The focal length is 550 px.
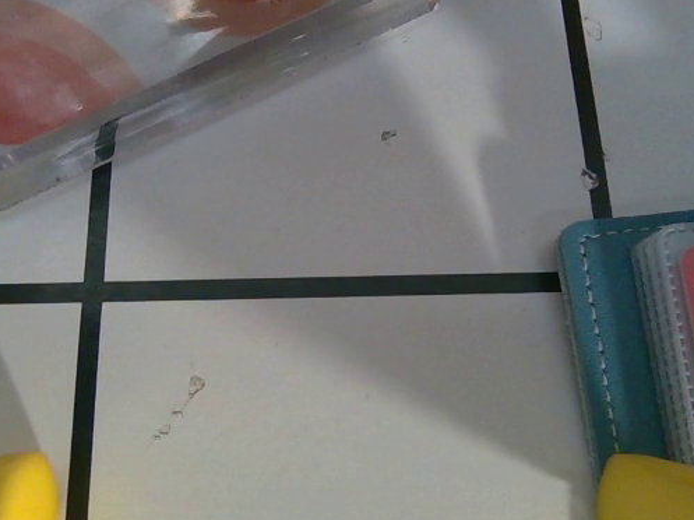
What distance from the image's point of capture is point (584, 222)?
108mm

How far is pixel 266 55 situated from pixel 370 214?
0.04 metres

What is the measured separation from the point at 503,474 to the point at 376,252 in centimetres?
4.6

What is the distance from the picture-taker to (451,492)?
3.79 inches

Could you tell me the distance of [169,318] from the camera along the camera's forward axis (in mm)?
102

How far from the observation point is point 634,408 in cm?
9.6

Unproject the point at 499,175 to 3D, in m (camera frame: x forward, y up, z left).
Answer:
(0.113, 0.017, -0.030)

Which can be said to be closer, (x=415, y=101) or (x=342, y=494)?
(x=342, y=494)

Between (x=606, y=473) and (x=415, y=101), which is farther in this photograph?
(x=415, y=101)

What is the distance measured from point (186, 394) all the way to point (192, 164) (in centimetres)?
4.6

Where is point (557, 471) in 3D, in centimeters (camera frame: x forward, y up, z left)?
(9.8, -3.8, -3.7)

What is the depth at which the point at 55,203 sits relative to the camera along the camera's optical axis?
107 mm

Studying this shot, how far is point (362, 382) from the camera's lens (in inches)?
3.97

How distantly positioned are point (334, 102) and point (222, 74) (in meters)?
0.02

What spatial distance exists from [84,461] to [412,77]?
0.10 m

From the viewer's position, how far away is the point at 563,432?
100 millimetres

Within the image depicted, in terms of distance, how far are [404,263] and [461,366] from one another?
2.2cm

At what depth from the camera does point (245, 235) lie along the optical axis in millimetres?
107

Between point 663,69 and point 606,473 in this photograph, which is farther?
point 663,69

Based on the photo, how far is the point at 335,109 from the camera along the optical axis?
11.5 centimetres

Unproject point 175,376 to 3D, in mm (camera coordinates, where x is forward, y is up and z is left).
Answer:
(99, -21, 32)
